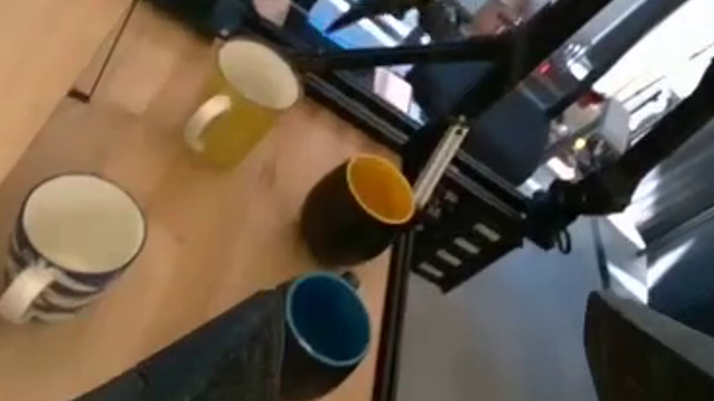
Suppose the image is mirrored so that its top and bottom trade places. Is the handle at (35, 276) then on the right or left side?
left

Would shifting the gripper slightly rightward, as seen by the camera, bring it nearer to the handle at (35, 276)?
no

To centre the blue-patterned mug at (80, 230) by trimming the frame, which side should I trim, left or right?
right

